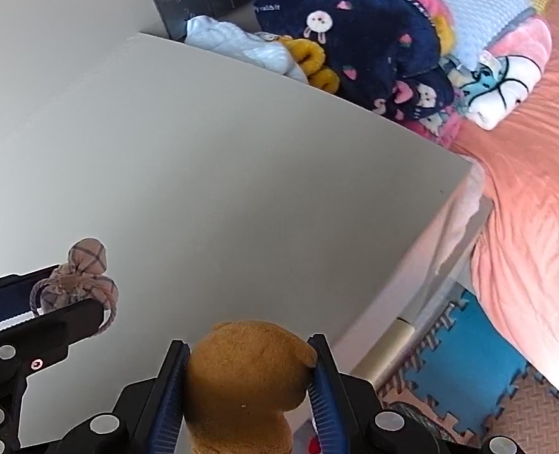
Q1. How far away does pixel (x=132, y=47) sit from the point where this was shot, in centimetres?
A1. 47.0 centimetres

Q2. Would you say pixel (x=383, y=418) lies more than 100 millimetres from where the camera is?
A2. No

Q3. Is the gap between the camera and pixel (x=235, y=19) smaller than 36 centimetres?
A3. No

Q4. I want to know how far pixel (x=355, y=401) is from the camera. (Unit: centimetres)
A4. 8.4 centimetres

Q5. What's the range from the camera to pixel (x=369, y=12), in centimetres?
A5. 44.4 centimetres

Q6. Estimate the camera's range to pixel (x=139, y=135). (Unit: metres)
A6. 0.348 metres

